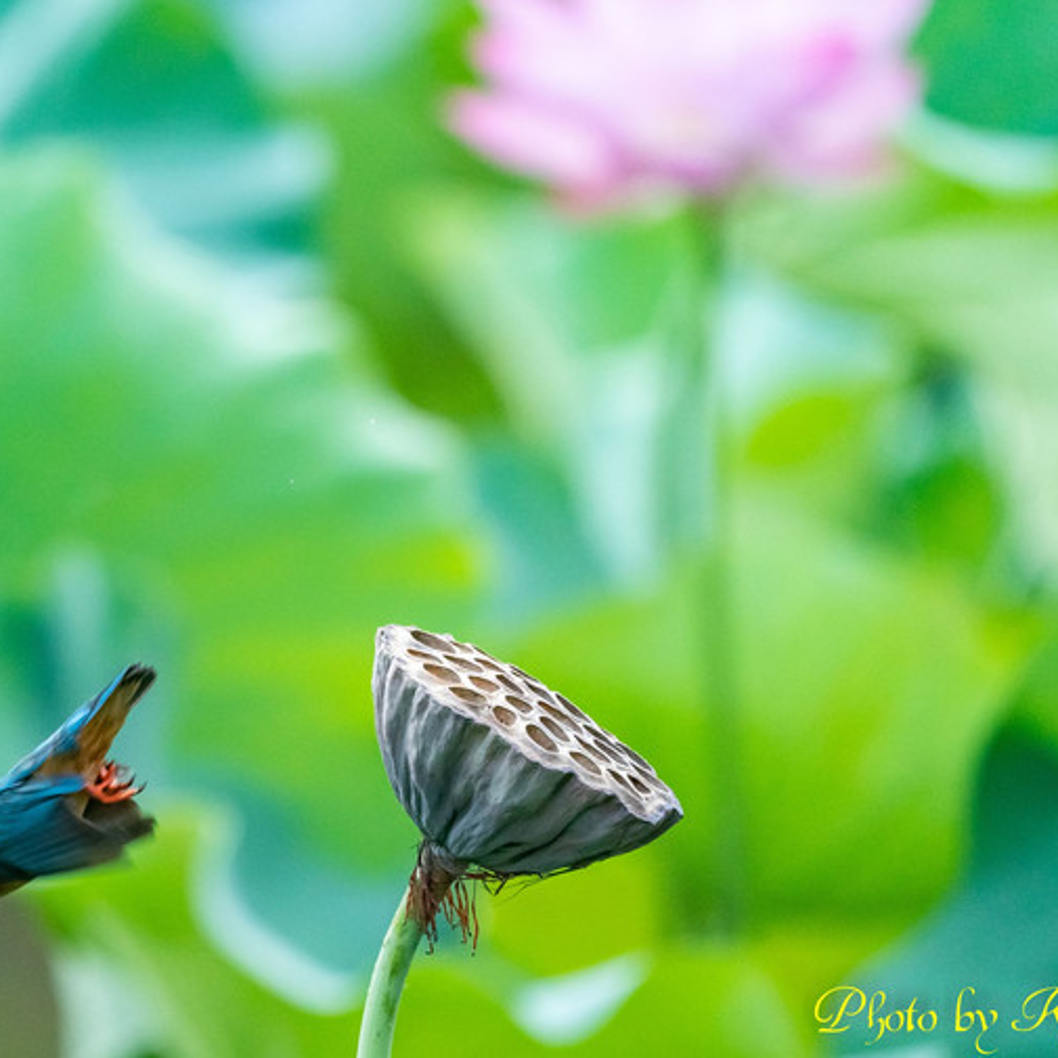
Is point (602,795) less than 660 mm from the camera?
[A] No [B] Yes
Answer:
A
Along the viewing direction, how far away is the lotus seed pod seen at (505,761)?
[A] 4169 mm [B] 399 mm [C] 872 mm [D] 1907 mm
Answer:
C
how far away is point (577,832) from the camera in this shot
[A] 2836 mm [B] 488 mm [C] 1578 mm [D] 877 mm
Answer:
D
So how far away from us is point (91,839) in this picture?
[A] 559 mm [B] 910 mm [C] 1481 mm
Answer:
B
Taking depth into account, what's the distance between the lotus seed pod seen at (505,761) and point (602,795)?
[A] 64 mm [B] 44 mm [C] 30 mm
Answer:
C
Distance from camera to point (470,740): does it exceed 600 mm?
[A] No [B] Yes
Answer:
B
